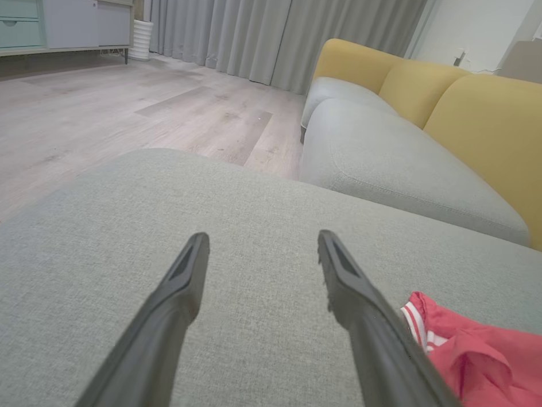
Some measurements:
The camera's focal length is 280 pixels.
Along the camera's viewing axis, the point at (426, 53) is 8.8 ft out.
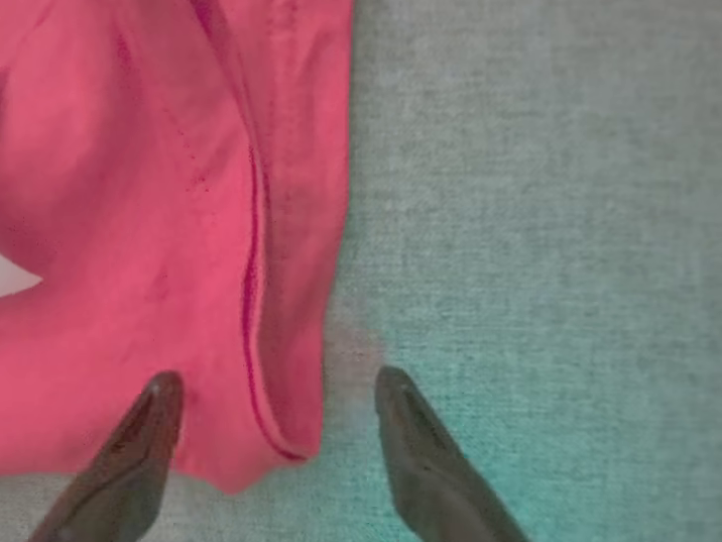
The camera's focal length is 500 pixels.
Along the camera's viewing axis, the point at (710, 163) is 0.4 ft out.
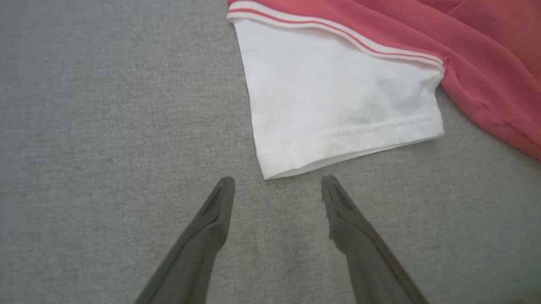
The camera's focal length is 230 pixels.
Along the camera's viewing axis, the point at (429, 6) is 0.6 ft out.
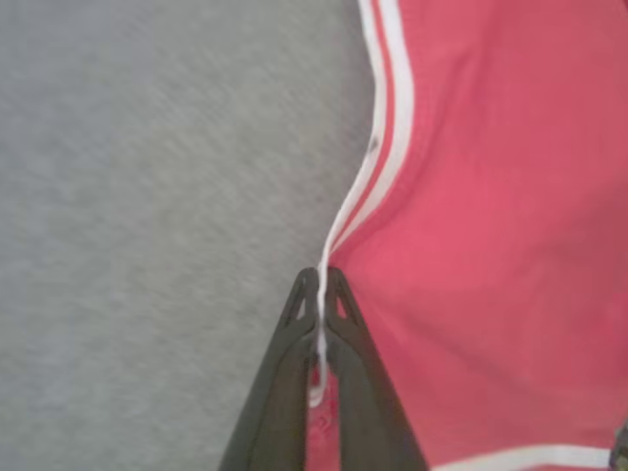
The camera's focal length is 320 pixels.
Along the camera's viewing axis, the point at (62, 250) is 0.3 ft out.
